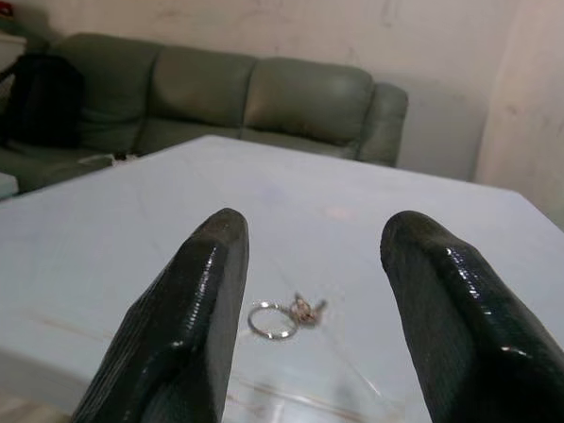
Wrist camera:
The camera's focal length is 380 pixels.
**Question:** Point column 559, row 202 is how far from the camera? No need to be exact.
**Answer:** It's 36 in away.

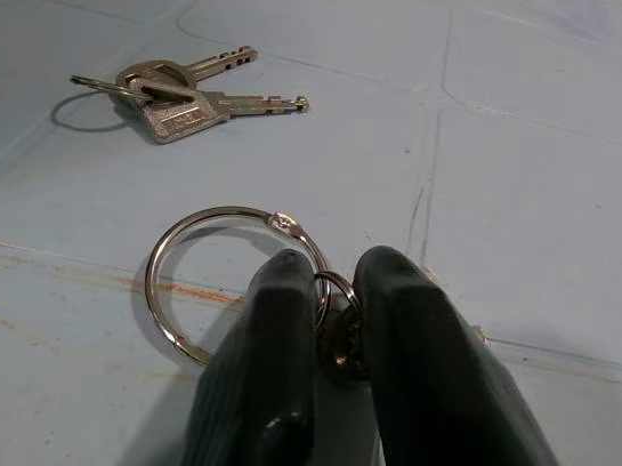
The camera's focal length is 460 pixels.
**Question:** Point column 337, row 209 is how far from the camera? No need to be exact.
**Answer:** It's 5 in away.

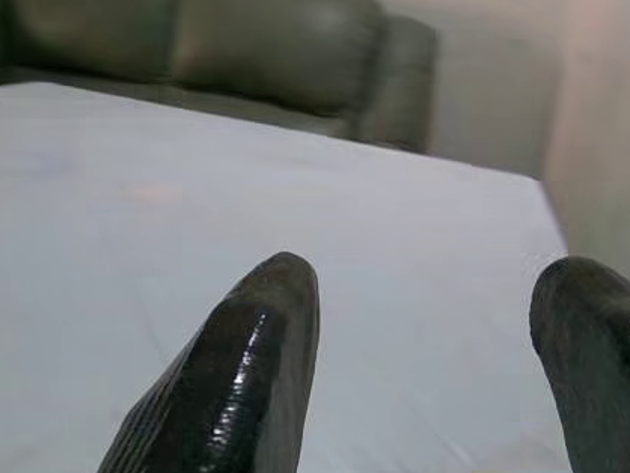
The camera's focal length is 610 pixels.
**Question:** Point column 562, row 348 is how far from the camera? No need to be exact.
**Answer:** It's 3 in away.

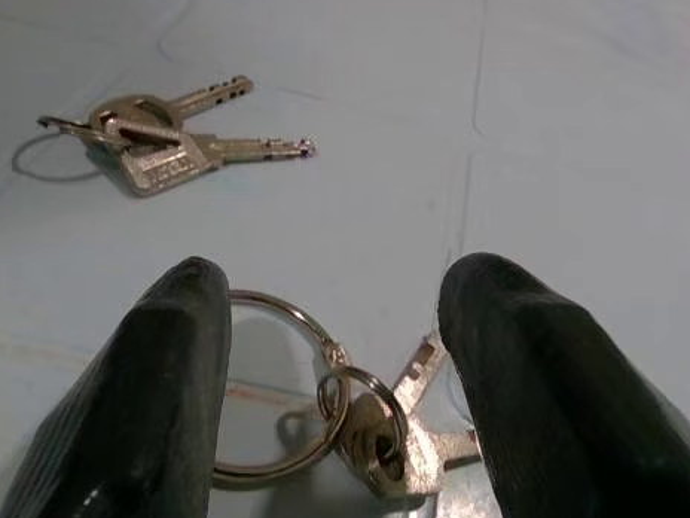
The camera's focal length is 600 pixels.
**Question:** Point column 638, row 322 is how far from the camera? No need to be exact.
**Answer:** It's 6 in away.

